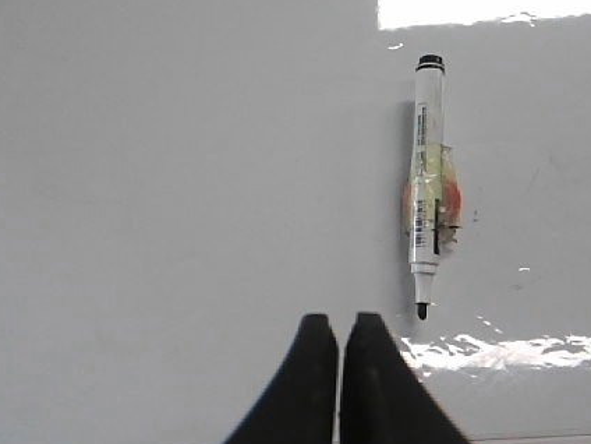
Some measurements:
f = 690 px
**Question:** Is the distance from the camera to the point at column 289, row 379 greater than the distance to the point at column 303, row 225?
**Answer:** no

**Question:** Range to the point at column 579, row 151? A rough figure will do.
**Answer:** I'd estimate 36cm.

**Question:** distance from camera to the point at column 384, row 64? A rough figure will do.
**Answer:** The camera is 38cm from the point at column 384, row 64.

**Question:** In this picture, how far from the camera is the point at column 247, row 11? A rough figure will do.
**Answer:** The depth is 40cm.

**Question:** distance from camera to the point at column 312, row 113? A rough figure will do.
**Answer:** Its depth is about 38cm.

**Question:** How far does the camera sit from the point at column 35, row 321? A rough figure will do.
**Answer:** The point at column 35, row 321 sits about 35cm away.

